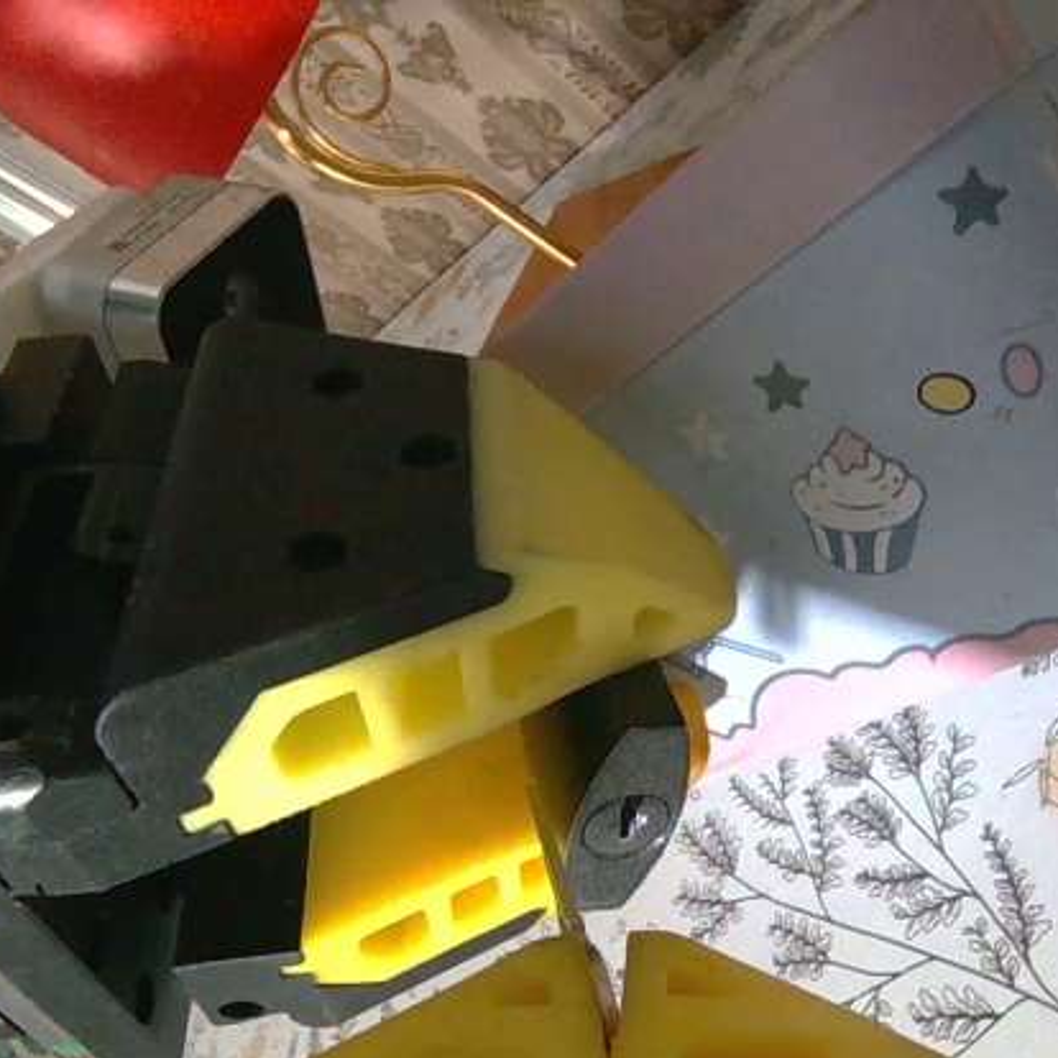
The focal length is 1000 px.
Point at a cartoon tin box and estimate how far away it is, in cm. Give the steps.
Position in the image: (923, 333)
Opposite edges: (760, 104), (1057, 647)
Size in pixels = sqrt((1057 - 760)^2 + (647 - 104)^2) = 619 px
Real size ≈ 7.5 cm
Depth = focal length * real size / size in pixels = 1000 * 7.5 / 619 = 12.1 cm
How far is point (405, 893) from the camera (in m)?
0.124
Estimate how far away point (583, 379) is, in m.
0.129
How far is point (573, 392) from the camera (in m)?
0.130
